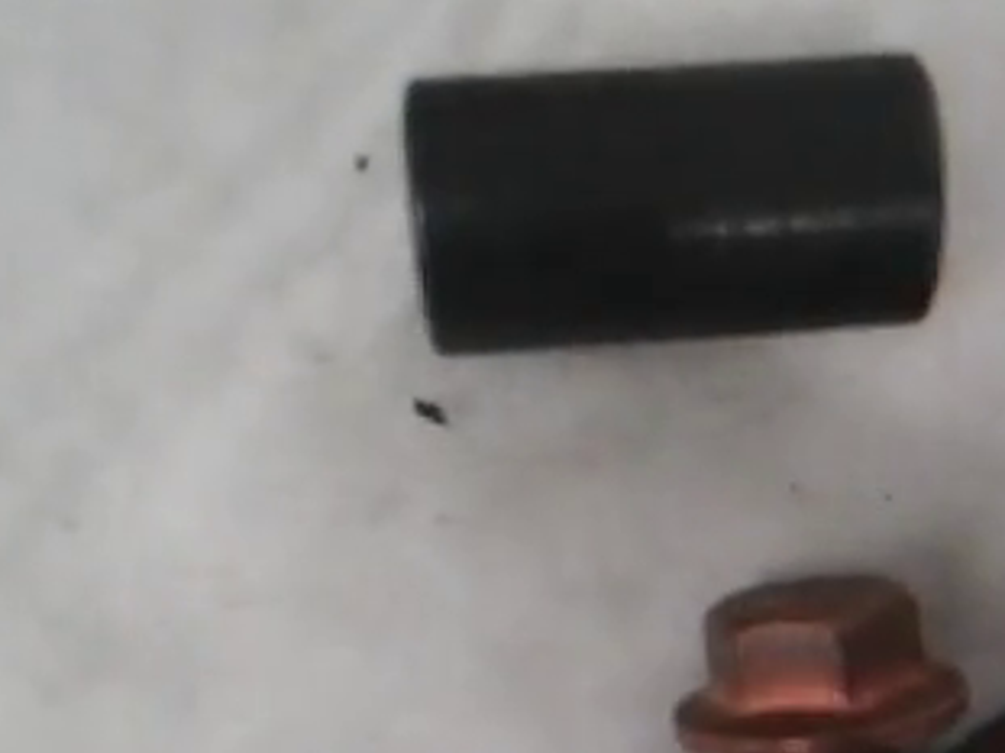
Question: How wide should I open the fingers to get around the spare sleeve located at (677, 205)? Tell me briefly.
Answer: Maybe 1.7 cm.

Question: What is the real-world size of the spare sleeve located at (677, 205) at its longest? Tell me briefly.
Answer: I'd guess 3.4 cm.

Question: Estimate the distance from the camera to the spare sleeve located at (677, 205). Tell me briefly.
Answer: 10.1 cm.

